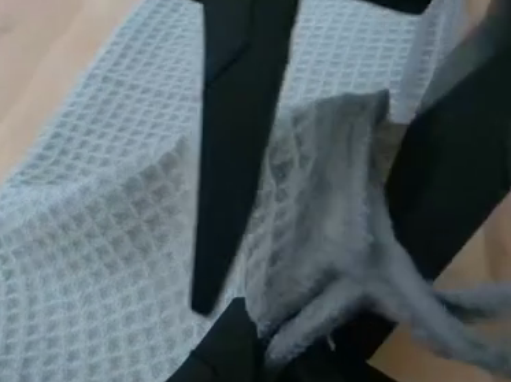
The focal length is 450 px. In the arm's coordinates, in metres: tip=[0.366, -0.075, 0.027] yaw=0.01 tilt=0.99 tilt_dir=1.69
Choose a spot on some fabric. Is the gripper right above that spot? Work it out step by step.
Fabric: at (84, 330)
Going straight down, the gripper lands at: (258, 321)
Gap right in the image ≈ -0.063 m
Gap up in the image ≈ 0.018 m, ignoring height (the point only appears below the landing spot because of the viewpoint)
Image right, in the arm's axes = (cos(yaw), sin(yaw)) = (cos(0.01), sin(0.01)) = (1.000, 0.010)
Image up, in the arm's axes = (-sin(yaw), cos(yaw)) = (-0.010, 1.000)
Move = gap right × image right + gap up × image up = -0.063 × (1.000, 0.010) + 0.018 × (-0.010, 1.000) = (-0.063, 0.017) m
New position = tip + move = (0.366, -0.075) + (-0.063, 0.017) = (0.303, -0.058) m
Length of the move = √((-0.063)² + 0.017²) = 0.065 m
Lined up (within 0.02 m)? 0.065 ≥ 0.02, so no
